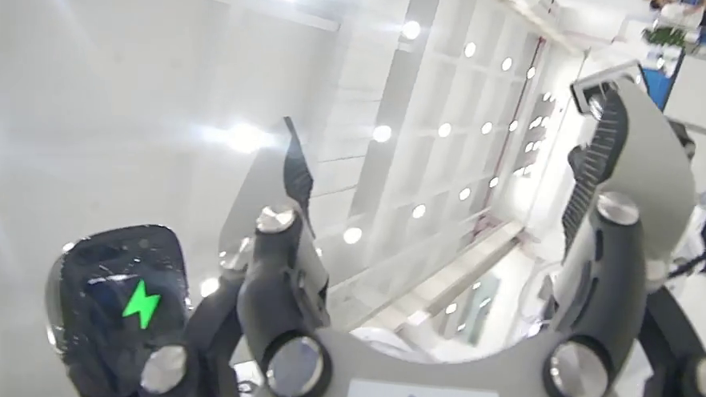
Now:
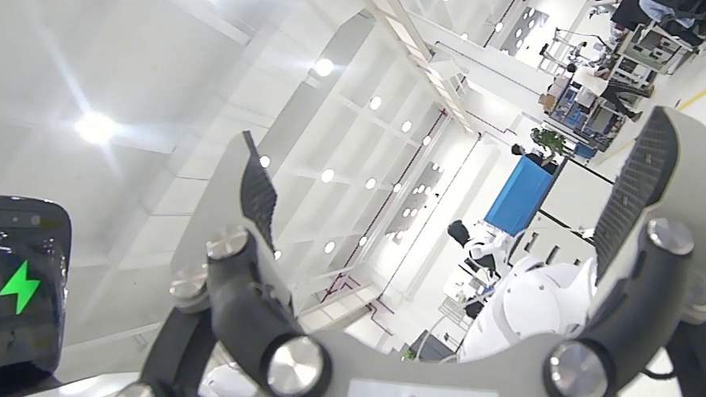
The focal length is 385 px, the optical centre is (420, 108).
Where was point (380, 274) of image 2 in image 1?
[518, 209]
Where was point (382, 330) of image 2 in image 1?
[532, 259]
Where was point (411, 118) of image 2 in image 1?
[509, 55]
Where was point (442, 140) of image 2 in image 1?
[546, 68]
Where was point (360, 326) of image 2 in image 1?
[511, 259]
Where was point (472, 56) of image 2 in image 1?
out of view
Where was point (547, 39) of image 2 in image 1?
out of view
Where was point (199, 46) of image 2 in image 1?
[293, 47]
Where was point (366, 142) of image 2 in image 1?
[470, 92]
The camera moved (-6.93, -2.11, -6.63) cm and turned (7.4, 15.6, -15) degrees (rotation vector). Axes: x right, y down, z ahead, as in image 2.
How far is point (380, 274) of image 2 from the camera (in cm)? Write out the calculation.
In image 1: (518, 209)
Lens distortion: small
With the camera's turn undone = (518, 209) rotated by (-7.4, -15.6, 15) degrees = (378, 270)
Parallax in y = 270 − 274 = -4 px, too small to triangulate
Depth by eye ≈ 704.7 cm
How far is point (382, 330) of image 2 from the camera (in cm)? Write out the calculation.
In image 1: (532, 259)
Lens distortion: small
With the camera's turn undone = (532, 259) rotated by (-7.4, -15.6, 15) degrees = (378, 326)
Parallax in x = 378 − 382 = -4 px, too small to triangulate
Depth by eye ≈ 651.5 cm
